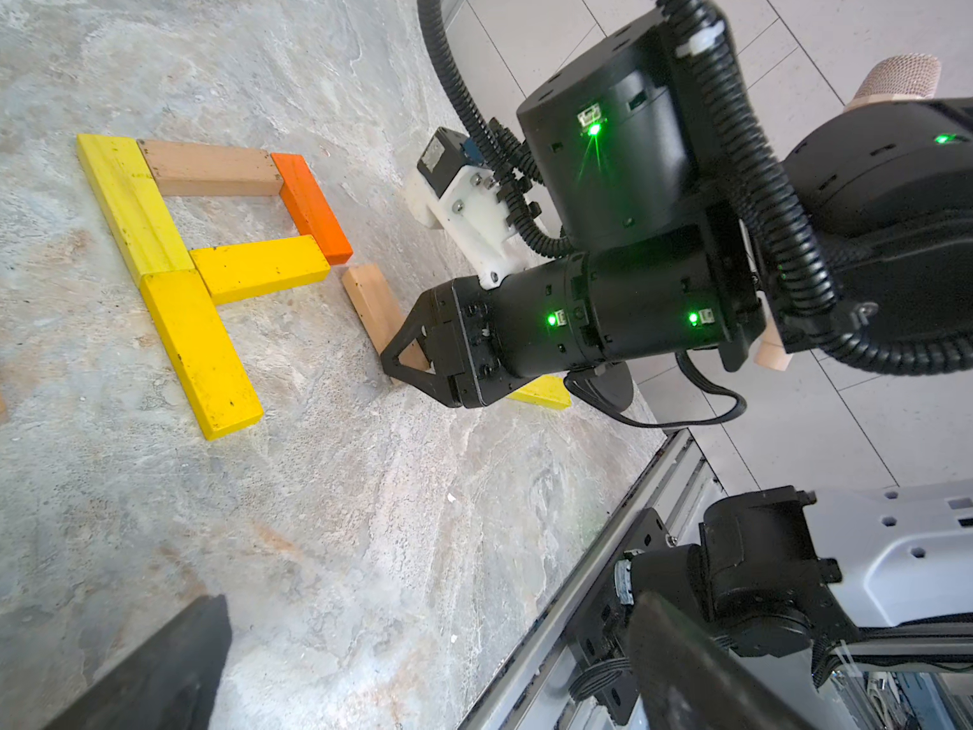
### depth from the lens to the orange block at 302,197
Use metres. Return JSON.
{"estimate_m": 0.327}

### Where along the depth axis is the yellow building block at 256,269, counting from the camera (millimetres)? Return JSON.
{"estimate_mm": 274}

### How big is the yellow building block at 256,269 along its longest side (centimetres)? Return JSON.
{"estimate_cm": 8.3}

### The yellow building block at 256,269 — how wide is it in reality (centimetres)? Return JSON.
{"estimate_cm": 3.3}

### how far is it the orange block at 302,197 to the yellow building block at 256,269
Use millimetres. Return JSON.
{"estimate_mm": 83}

